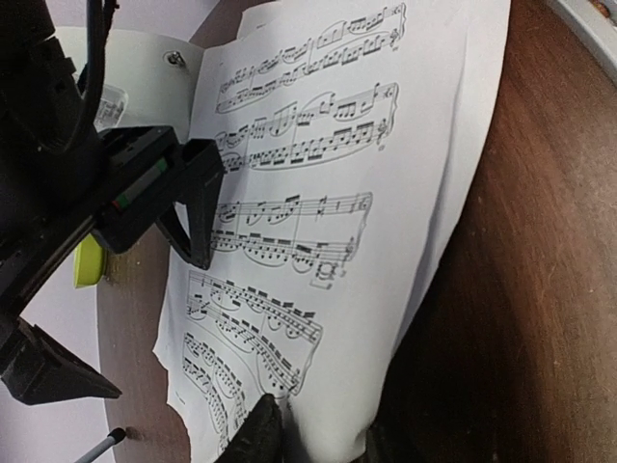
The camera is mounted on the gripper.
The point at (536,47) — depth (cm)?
Around 7.8cm
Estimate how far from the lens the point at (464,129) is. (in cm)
Around 9.4cm
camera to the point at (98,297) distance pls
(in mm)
Around 502mm
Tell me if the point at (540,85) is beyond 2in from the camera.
Yes
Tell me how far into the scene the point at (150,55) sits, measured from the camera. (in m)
Around 0.214m
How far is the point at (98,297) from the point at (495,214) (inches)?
Around 24.7in
